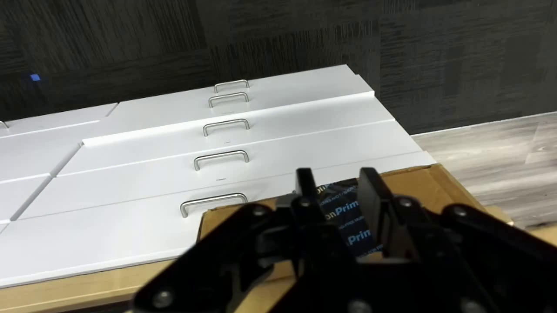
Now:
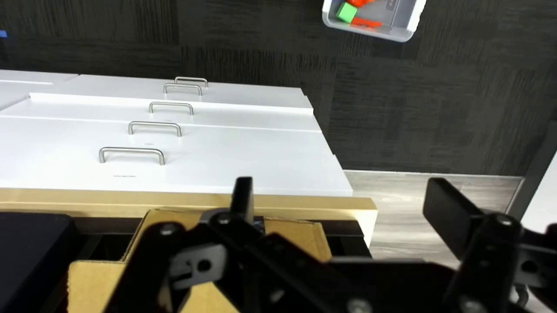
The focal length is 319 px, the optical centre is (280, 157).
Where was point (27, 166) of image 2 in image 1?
[114, 237]
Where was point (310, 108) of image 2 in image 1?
[370, 90]
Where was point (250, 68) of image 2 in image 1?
[285, 54]
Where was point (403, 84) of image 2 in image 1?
[459, 31]
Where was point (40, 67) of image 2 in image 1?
[78, 101]
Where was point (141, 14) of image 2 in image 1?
[162, 24]
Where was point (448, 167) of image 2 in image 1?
[520, 110]
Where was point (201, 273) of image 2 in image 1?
on the gripper
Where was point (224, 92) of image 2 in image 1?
[269, 90]
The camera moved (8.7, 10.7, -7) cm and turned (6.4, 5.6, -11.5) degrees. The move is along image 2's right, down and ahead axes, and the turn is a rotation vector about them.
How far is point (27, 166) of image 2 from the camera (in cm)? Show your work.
In image 1: (114, 237)
Lens distortion: small
Corrected for the turn = (114, 237) rotated by (-6.4, -5.6, 11.5) degrees = (48, 240)
Parallax in y = 240 - 166 = 74 px
Pixels from centre = 240 - 157 = 83 px
Depth = (focal length × move down - pixels from centre × move ahead) / parallax = (319 × 10.7 - 83 × (-7)) / 74 = (3413.3 - (-581)) / 74 = 3994.3 / 74 = 54.0 cm
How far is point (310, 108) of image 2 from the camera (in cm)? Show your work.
In image 1: (370, 90)
Lens distortion: small
Corrected for the turn = (370, 90) rotated by (-6.4, -5.6, 11.5) degrees = (344, 143)
Parallax in y = 143 - 108 = 35 px
Pixels from centre = 143 - 157 = -14 px
Depth = (focal length × move down - pixels from centre × move ahead) / parallax = (319 × 10.7 - (-14) × (-7)) / 35 = (3413.3 - 98) / 35 = 3315.3 / 35 = 94.7 cm
